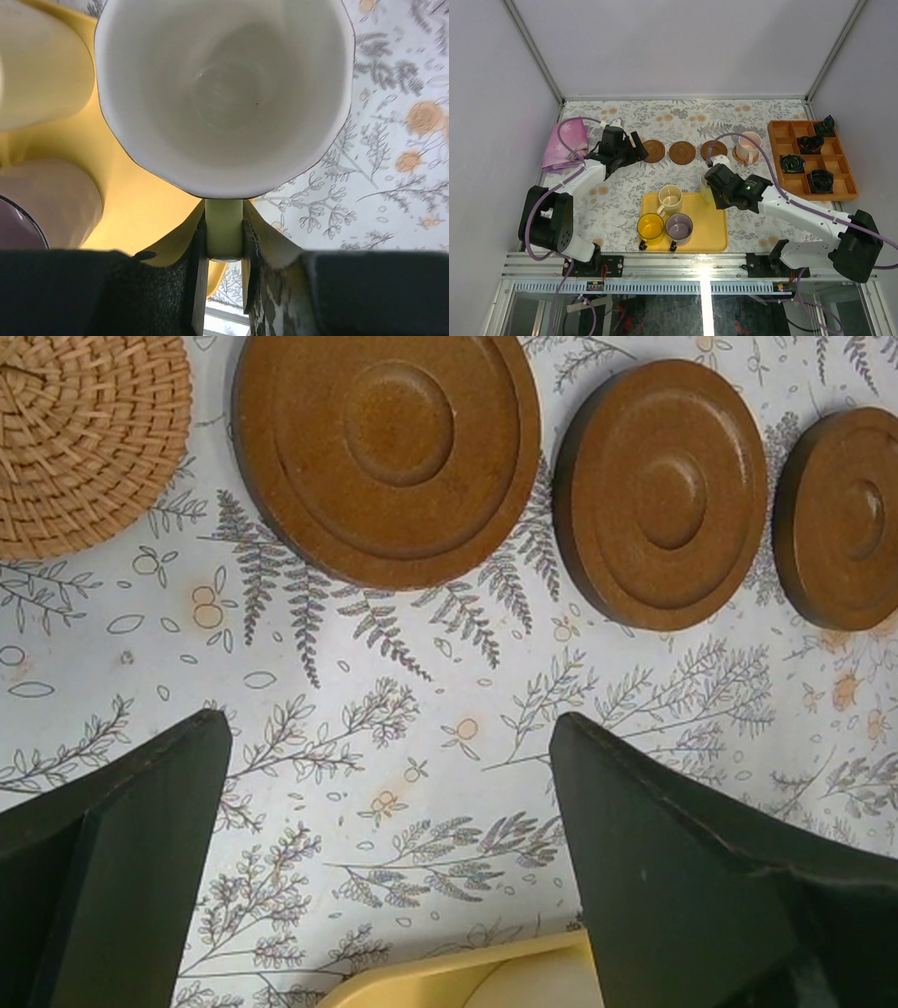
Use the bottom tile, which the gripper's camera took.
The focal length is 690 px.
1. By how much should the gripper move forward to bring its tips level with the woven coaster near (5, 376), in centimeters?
8.7 cm.
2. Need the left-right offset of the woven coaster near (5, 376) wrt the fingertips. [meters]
0.102 m left.
